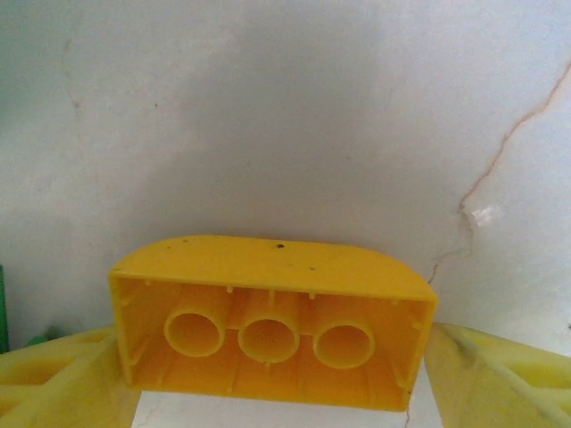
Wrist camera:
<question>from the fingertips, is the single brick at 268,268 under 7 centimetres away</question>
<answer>Yes.</answer>
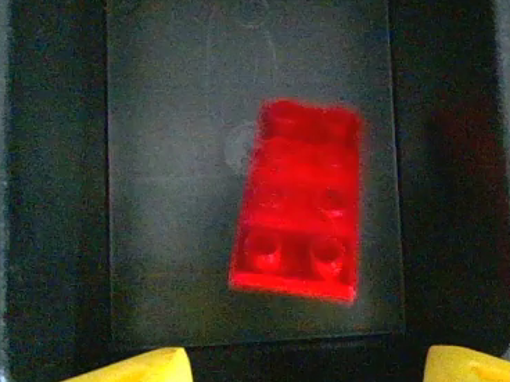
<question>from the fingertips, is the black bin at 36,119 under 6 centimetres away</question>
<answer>No.</answer>
